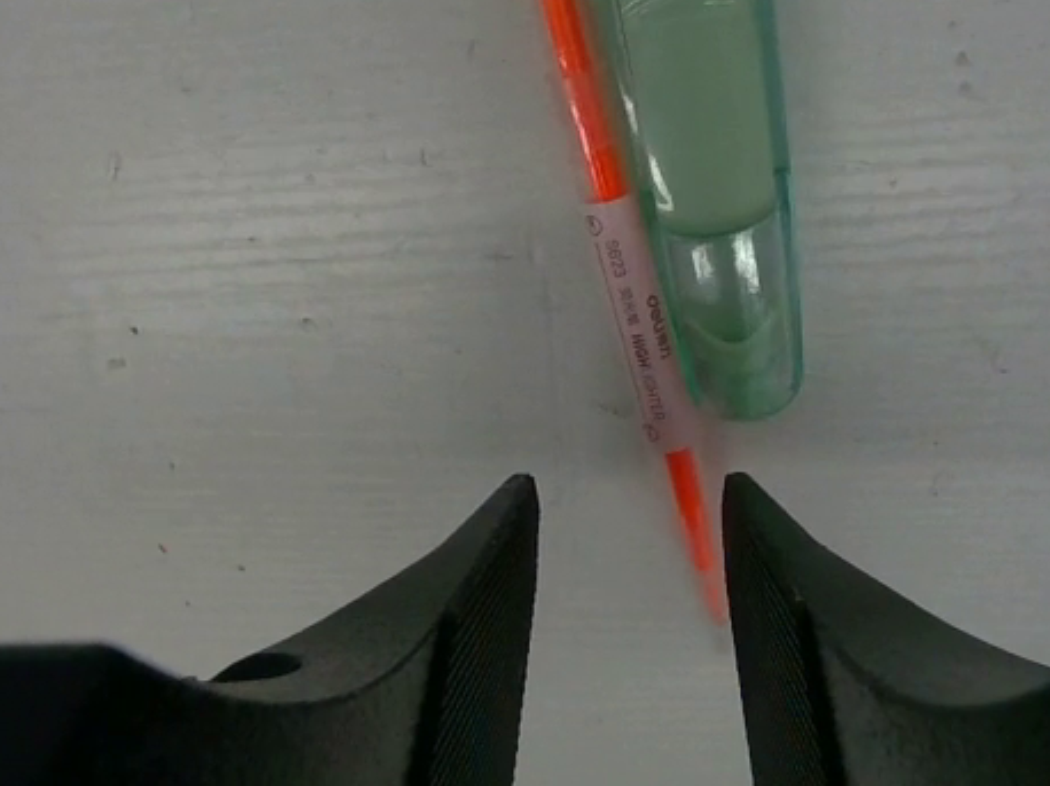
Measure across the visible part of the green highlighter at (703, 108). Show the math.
True size ≈ 2.5 cm
Edges: (619, 117), (783, 100)
Size in the image = √((783 − 619)² + (117 − 100)²) = 165 px
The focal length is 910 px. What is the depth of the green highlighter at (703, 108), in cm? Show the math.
Distance = focal length × true size / size in the image = 910 × 2.5 / 165 = 13.8 cm
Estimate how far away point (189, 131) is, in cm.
15.3
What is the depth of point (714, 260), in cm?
14.6
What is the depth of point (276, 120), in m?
0.15
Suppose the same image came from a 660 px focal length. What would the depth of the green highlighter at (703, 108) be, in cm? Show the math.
Distance = focal length × true size / size in the image = 660 × 2.5 / 165 = 10.0 cm
